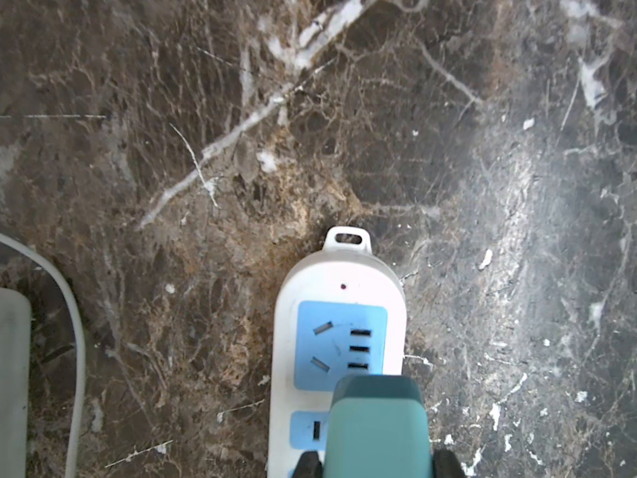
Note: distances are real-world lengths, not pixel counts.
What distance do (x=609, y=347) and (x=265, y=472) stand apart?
0.580ft

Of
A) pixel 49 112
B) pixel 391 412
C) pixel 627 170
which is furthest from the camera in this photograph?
pixel 49 112

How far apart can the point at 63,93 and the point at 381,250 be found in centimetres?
14.1

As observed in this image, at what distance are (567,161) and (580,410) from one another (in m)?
0.114

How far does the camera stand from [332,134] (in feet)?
0.522

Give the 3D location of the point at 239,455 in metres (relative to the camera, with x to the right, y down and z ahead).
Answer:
(-0.037, 0.098, 0.180)

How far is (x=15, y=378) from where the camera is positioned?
17.6 cm

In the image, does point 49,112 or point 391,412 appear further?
point 49,112

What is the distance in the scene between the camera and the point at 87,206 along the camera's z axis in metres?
0.174

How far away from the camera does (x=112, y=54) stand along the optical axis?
165mm

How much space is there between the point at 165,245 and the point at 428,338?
12.3 cm

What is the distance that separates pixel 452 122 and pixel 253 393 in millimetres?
145

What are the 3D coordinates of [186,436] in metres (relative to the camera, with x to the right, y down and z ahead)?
(-0.061, 0.088, 0.182)

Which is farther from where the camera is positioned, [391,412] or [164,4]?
[164,4]

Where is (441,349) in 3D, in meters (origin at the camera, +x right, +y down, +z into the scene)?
(0.059, 0.049, 0.164)

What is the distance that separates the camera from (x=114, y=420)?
0.606 ft

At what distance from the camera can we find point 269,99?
0.160 m

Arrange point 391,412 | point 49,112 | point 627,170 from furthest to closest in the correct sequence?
point 49,112 → point 627,170 → point 391,412

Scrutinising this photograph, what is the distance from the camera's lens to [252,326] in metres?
0.172

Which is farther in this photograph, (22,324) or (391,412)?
(22,324)

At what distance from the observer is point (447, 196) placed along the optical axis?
156mm

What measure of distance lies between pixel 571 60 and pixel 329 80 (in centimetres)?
10.3

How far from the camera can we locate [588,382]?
0.159m
